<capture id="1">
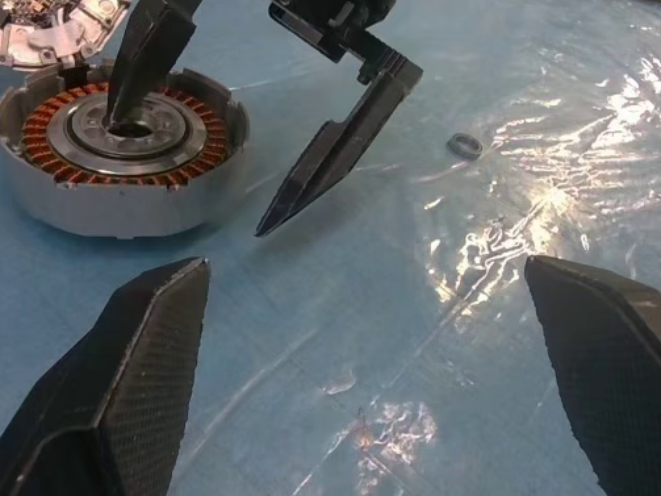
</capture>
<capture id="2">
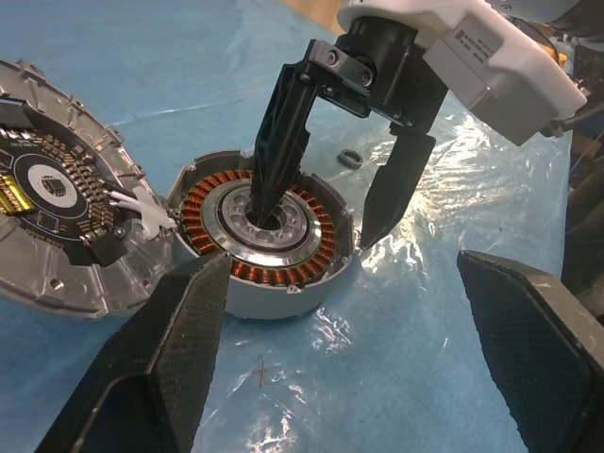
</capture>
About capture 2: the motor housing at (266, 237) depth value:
17.6 centimetres.
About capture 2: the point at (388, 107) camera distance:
16.4 centimetres.
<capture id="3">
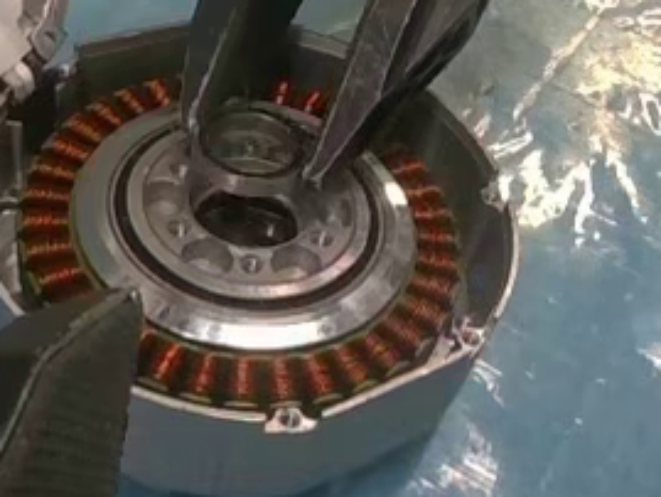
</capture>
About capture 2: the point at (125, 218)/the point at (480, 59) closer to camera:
The point at (480, 59).
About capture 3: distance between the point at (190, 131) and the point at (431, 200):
4.5 centimetres.
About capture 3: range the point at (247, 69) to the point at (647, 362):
10.5 centimetres.
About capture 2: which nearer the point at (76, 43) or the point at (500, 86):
The point at (500, 86).
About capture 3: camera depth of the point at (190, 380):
14.3 centimetres.
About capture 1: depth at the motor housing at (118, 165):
18.4 centimetres.
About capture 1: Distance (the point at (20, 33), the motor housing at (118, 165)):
7.8 centimetres.
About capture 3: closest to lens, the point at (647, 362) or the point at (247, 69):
The point at (247, 69).
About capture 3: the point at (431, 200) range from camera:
17.7 centimetres.
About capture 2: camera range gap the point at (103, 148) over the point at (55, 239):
3.0 centimetres.
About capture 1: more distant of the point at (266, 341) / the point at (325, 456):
The point at (266, 341).
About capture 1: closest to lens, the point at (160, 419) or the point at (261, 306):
The point at (160, 419).
